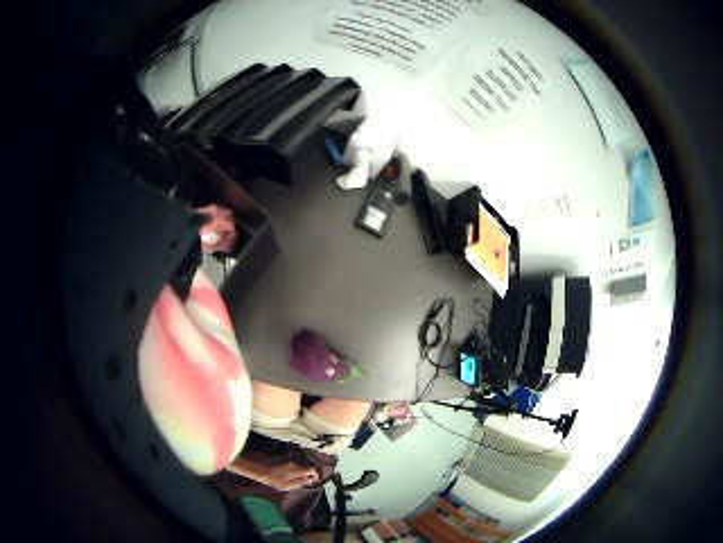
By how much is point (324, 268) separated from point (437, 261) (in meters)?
0.359

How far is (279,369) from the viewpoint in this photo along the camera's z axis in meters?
0.326

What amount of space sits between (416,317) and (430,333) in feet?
0.269

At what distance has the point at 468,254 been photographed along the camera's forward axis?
46.2 cm

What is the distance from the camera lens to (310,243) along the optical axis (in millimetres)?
407

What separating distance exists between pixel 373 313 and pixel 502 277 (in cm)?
50.5

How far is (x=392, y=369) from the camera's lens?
16.66 inches

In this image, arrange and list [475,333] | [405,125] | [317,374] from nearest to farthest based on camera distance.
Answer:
1. [317,374]
2. [405,125]
3. [475,333]

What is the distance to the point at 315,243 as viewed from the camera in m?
0.410

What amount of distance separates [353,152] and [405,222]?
10.06 inches

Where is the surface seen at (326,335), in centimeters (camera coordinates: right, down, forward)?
(-9.6, 17.7, 37.9)

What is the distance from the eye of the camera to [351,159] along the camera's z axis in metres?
0.426

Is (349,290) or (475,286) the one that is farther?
(475,286)

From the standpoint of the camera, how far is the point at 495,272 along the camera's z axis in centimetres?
51.3

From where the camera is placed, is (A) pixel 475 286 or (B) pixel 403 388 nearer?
(B) pixel 403 388

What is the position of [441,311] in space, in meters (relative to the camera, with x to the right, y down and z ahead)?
(0.244, 0.161, 0.517)

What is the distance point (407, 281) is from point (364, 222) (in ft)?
0.676

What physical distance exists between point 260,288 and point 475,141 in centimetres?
67.8

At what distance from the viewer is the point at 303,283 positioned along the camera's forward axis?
1.258ft

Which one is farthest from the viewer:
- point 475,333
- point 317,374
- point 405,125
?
point 475,333

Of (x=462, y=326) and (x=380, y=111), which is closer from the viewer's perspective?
(x=380, y=111)

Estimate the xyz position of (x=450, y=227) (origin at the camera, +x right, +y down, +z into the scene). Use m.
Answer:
(0.291, -0.119, 0.550)

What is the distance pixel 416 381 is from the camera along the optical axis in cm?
44.4
